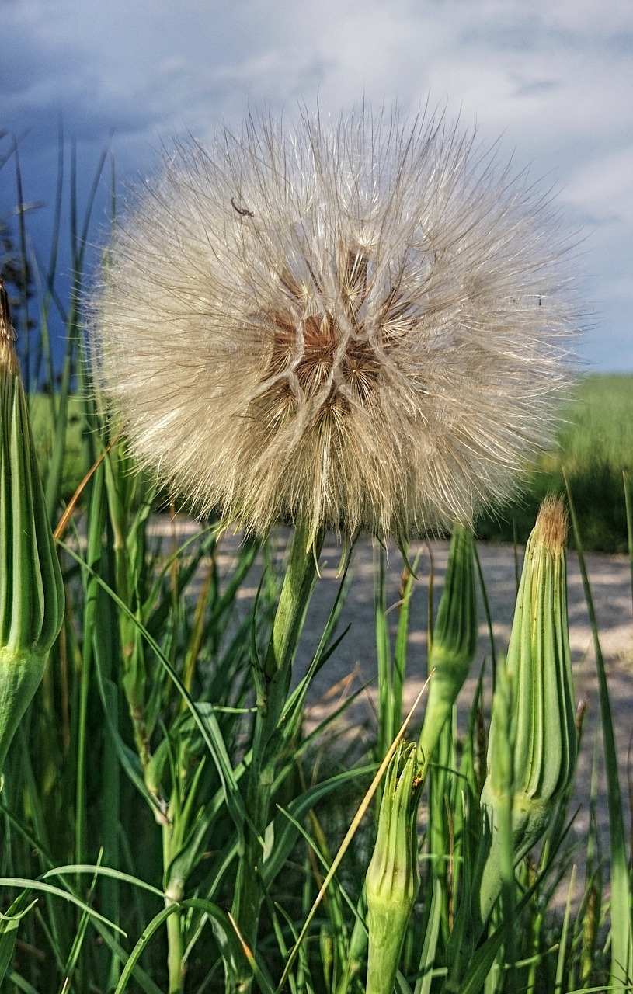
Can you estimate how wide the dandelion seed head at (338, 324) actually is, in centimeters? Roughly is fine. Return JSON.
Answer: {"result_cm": 8}
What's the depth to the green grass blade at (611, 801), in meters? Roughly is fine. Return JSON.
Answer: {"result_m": 0.21}
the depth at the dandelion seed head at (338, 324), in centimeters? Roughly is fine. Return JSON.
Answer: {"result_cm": 21}
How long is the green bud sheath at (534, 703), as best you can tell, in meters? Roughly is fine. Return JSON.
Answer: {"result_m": 0.06}
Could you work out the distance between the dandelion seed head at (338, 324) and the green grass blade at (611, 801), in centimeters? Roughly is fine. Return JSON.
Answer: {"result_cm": 9}
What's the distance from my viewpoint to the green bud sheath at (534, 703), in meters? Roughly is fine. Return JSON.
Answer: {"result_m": 0.19}
